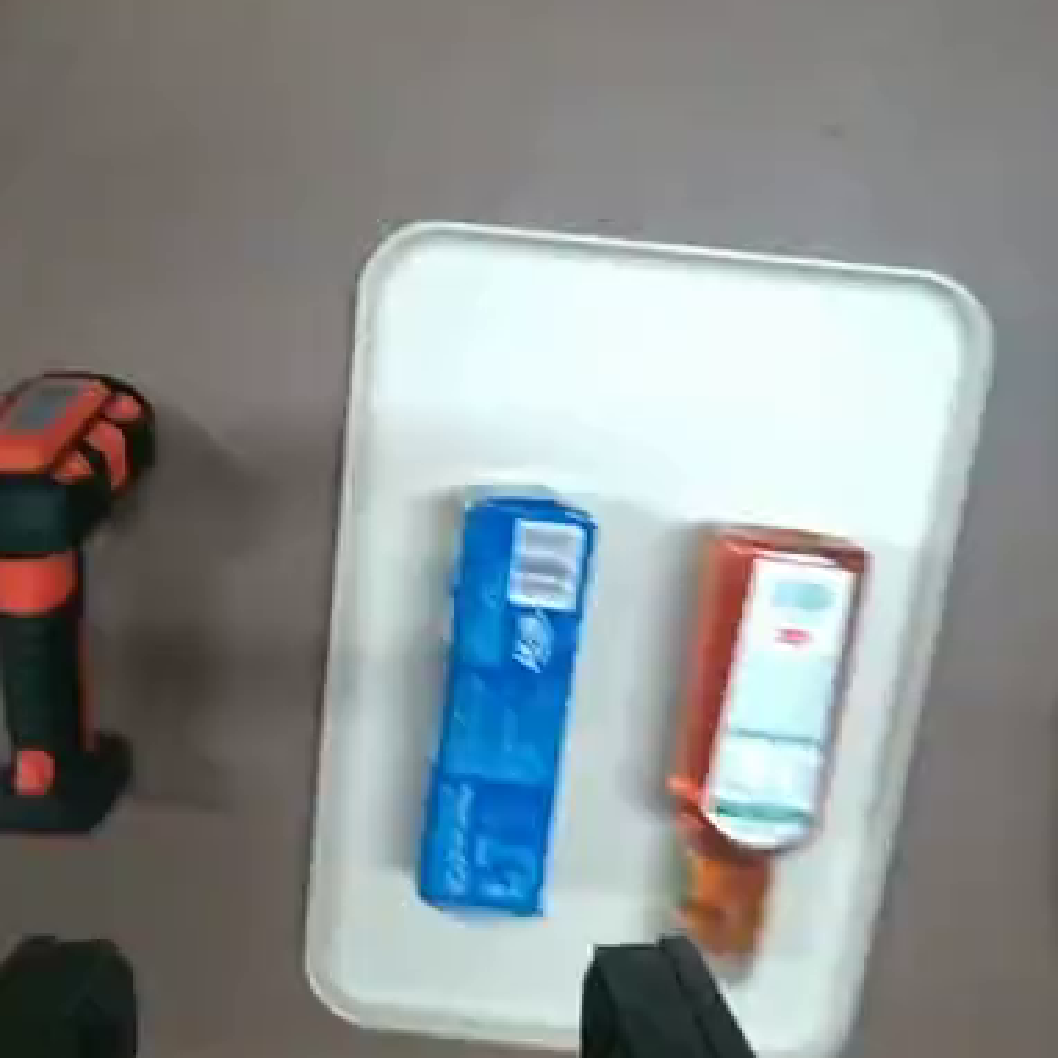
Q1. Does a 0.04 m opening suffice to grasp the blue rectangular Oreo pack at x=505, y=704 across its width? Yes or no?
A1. No

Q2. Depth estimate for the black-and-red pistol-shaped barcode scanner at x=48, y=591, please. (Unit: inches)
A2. 16.6 in

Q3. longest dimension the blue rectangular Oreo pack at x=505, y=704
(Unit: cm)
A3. 17.8 cm

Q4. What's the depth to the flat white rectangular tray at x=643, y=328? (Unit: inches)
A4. 18.0 in

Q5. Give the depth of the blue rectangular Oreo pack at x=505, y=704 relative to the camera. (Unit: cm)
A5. 44.0 cm

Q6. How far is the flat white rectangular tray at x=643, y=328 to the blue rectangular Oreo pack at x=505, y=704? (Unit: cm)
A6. 17.1 cm

